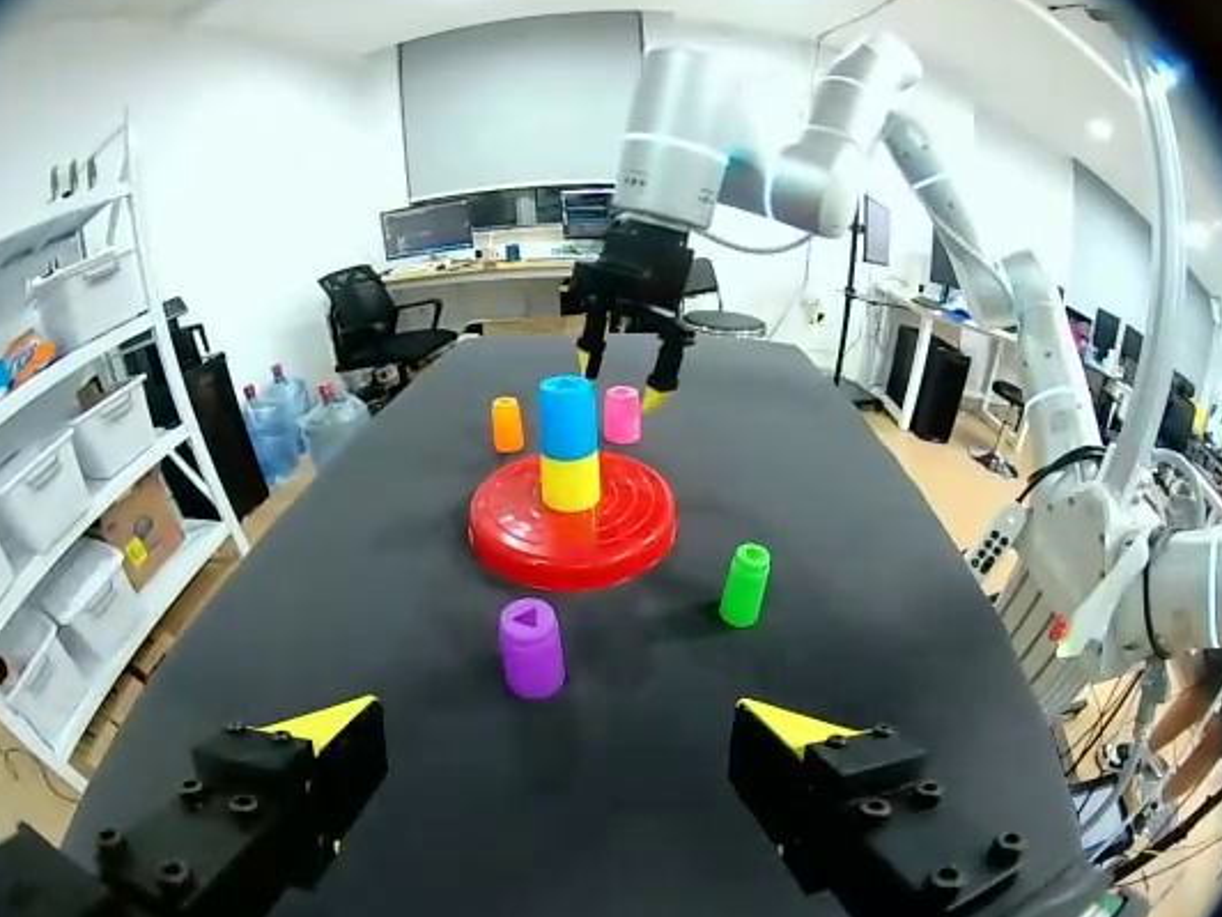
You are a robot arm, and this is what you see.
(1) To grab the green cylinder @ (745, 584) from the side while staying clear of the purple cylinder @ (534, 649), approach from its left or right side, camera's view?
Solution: right
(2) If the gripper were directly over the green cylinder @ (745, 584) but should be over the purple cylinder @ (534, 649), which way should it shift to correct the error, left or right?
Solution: left
